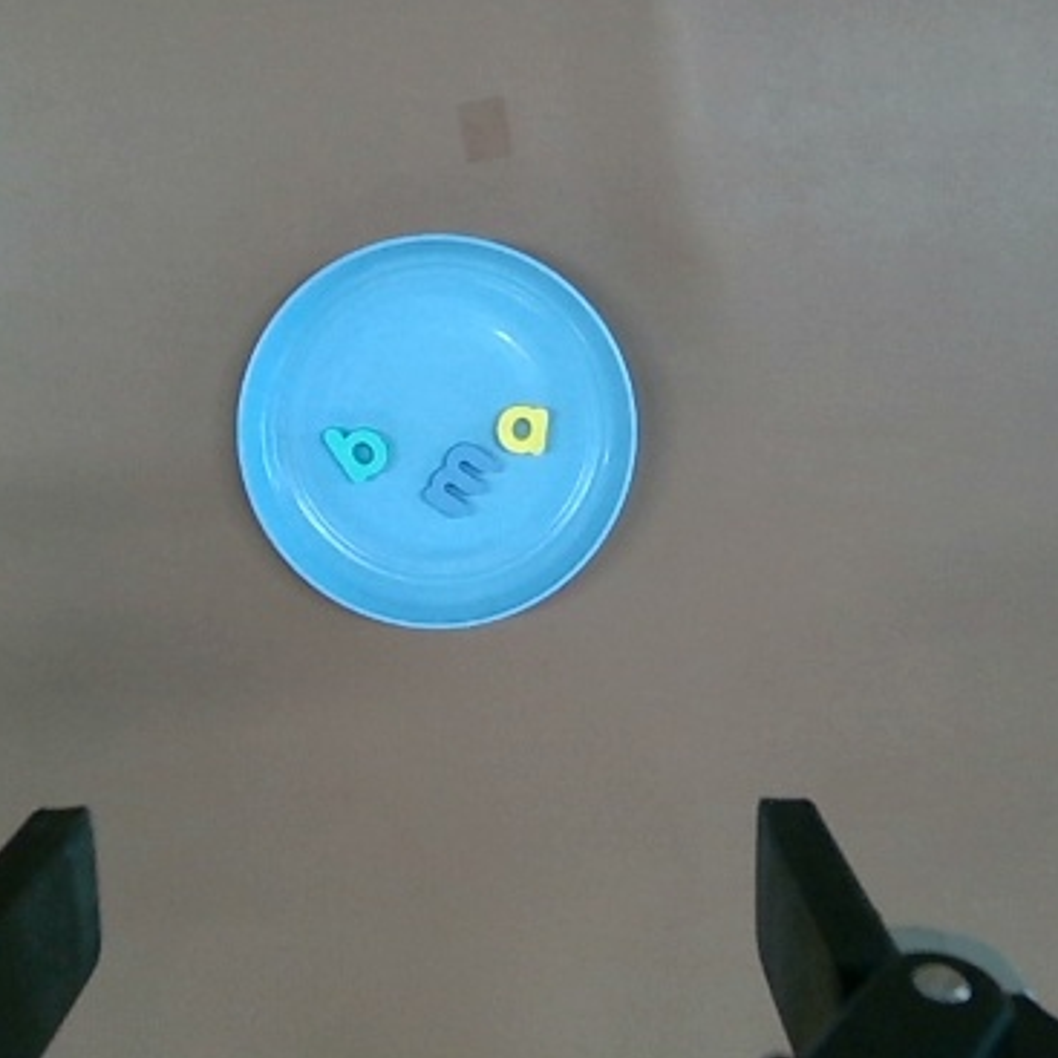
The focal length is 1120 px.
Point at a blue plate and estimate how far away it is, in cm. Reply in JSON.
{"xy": [439, 396], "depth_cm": 57.3}
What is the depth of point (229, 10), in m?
0.553
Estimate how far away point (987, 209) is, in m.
0.574
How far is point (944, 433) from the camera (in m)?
0.586
